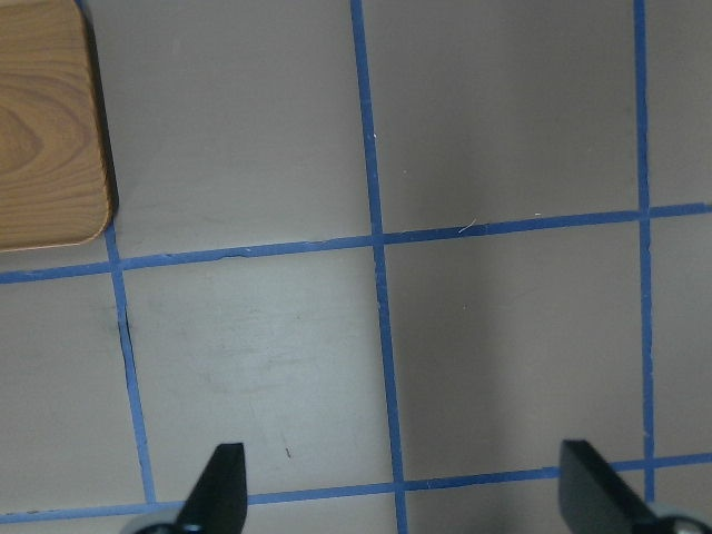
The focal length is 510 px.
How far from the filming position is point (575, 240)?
465 millimetres

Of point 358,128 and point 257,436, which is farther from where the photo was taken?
point 257,436

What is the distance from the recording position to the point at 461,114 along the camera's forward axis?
45.2cm

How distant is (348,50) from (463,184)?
15.3 centimetres

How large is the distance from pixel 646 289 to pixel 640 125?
0.485 feet

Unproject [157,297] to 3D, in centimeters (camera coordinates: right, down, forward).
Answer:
(-18.7, 2.9, 47.3)

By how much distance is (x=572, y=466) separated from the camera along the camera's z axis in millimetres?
137

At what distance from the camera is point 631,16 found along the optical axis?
441mm

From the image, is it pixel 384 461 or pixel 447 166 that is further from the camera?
pixel 384 461

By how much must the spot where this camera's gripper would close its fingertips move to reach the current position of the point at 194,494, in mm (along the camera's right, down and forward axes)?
(-50, -6, -43)

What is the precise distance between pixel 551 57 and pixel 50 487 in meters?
0.614

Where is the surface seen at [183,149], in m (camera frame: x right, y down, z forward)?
(-0.158, -0.103, 0.457)

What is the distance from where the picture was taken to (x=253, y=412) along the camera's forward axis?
1.595 ft

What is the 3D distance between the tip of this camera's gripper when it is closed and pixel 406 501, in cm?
37.7

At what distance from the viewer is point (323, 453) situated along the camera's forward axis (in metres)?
0.491

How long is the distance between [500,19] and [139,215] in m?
0.361

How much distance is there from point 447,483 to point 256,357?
0.219m

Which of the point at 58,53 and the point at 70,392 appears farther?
the point at 70,392

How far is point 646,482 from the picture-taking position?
1.617 feet

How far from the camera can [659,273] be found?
468mm

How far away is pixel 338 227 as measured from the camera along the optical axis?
465 mm

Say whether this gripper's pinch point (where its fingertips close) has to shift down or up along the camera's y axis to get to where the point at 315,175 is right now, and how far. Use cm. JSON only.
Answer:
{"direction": "up", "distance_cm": 14.0}

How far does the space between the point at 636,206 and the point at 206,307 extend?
0.401 meters

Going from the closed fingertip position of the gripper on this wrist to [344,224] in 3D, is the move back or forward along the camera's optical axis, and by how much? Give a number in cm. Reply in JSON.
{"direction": "forward", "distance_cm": 30.4}

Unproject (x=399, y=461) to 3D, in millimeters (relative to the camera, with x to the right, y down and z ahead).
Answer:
(37, 186, 491)
